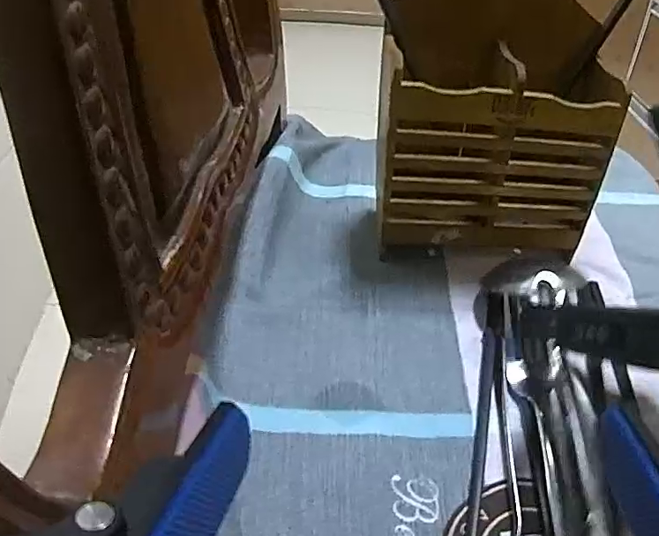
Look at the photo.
the spot at 504,319/the spot at 131,400 closer to camera = The spot at 131,400.
the wooden holder seen at 500,162 rearward offset from the spot at 97,189 = 150 millimetres.
camera range to the striped cloth seen at 333,339 = 310 millimetres.
real distance the wooden holder seen at 500,162 to the spot at 429,360 = 124 millimetres.
deeper object, the spot at 636,364 vs the spot at 132,530 = The spot at 636,364.
the spot at 635,517 camera distance = 87 millimetres.
depth of the spot at 429,360 = 299 millimetres.
